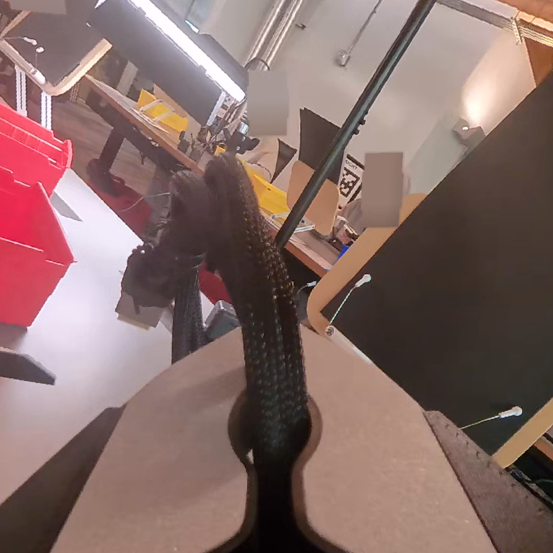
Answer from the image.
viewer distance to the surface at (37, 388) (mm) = 486
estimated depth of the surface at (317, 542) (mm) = 65
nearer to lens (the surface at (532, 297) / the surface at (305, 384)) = surface at (305, 384)
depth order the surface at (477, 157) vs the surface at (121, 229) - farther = surface at (121, 229)
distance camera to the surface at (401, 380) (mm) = 605
